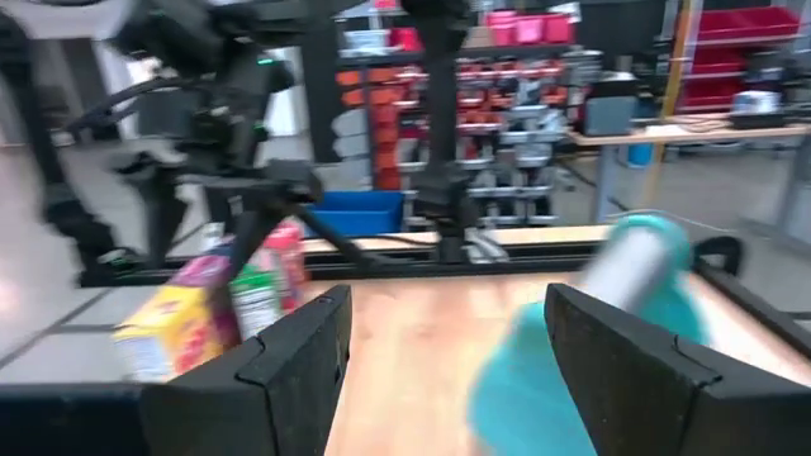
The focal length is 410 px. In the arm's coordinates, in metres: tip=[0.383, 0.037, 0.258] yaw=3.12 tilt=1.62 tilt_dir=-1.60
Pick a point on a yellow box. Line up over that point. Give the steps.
Yellow box: at (167, 341)
Where the gripper would land: below the image
Offset right in the image ≈ -0.233 m
Offset up in the image ≈ 0.213 m
Image right, in the arm's axes = (cos(yaw), sin(yaw)) = (cos(3.12), sin(3.12)) = (-1.000, 0.022)
Image up, in the arm's axes = (-sin(yaw), cos(yaw)) = (-0.022, -1.000)
Move = offset right × image right + offset up × image up = -0.233 × (-1.000, 0.022) + 0.213 × (-0.022, -1.000) = (0.228, -0.218) m
New position = tip + move = (0.383, 0.037) + (0.228, -0.218) = (0.611, -0.181) m
Distance to move = √(0.228² + (-0.218)²) = 0.315 m
Lined up before moving (within 0.02 m)? 0.315 ≥ 0.02, so no
